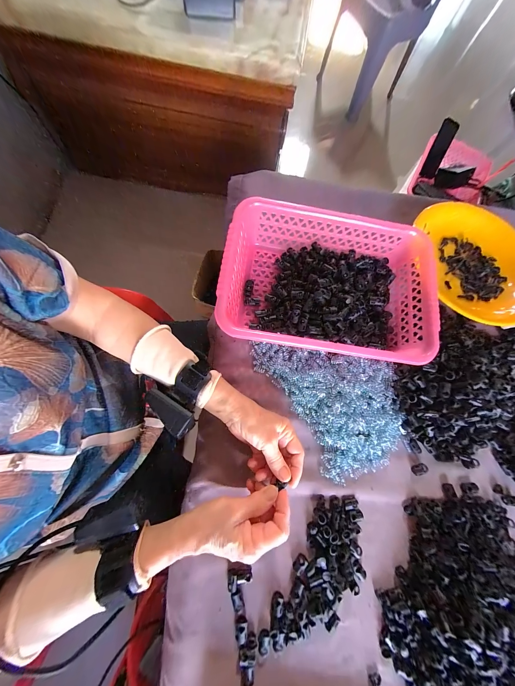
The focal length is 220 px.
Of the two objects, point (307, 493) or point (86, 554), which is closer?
point (86, 554)

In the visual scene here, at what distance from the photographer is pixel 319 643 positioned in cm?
28.3

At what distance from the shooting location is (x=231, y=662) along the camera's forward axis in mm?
268

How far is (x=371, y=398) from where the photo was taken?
1.093ft

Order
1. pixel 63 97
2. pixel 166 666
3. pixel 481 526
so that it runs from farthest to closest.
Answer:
1. pixel 63 97
2. pixel 481 526
3. pixel 166 666

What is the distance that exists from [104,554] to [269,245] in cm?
46.4

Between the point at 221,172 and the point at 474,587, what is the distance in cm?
122.6

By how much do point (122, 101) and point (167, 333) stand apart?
0.851 metres

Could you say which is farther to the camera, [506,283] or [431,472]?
[506,283]

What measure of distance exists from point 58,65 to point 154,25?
34.0 cm

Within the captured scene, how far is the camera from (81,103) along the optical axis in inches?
27.39

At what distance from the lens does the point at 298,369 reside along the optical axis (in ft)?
1.115

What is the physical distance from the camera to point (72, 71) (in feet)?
2.037

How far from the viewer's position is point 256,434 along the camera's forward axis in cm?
26.7

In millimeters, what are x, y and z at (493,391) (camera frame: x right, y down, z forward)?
(333, 69, 315)

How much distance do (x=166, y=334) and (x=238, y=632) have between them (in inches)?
14.83

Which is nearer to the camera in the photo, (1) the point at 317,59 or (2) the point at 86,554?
(2) the point at 86,554

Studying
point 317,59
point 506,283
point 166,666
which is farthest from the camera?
point 317,59

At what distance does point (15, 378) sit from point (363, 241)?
46.0 cm

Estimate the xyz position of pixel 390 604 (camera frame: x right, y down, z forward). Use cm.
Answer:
(17.4, 34.1, 29.0)

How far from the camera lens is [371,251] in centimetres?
38.8

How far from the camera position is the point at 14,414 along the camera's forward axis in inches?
6.97

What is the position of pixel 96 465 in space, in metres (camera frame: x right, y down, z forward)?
(-0.193, 0.147, 0.268)
